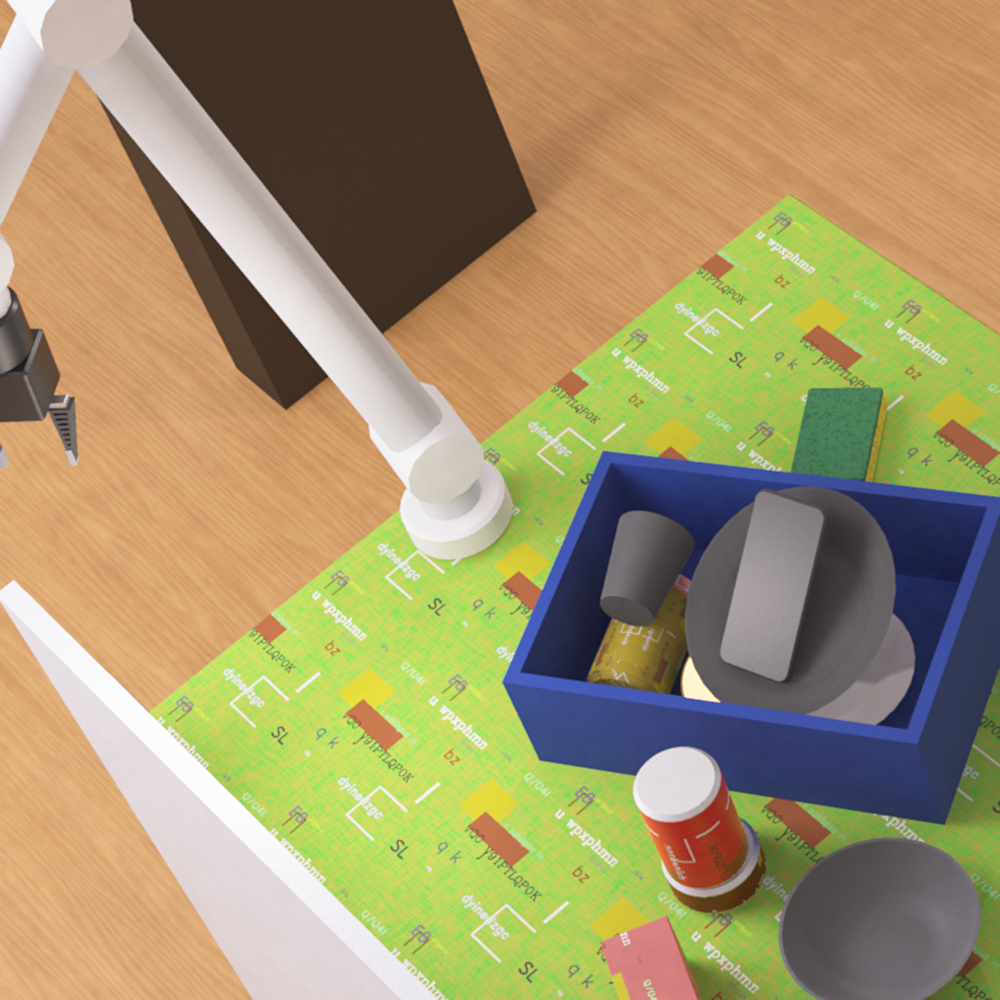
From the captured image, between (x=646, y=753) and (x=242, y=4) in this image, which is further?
(x=242, y=4)

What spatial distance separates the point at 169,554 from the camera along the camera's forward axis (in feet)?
14.177

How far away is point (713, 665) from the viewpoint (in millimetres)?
3106

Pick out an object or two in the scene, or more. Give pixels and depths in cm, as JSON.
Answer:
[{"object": "phone", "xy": [774, 585], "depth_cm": 306.7}, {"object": "can", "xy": [691, 817], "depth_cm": 293.5}]

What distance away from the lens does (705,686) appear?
309.8 cm

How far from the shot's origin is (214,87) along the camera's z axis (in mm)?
4081

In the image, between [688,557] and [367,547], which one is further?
[367,547]

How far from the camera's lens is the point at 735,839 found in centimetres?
299.1

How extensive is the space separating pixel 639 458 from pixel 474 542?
0.695 ft

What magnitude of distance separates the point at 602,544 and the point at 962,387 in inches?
14.87

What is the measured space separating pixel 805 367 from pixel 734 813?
0.575 metres

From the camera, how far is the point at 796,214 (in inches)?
139.00

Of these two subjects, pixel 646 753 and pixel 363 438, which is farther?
pixel 363 438

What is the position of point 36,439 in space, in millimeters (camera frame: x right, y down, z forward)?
(-581, -76, 4510)

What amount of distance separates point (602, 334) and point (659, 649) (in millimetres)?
1239

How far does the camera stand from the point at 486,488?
3.370 m

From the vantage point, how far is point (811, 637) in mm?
3072

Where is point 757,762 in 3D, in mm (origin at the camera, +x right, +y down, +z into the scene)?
(219, 223, 3059)
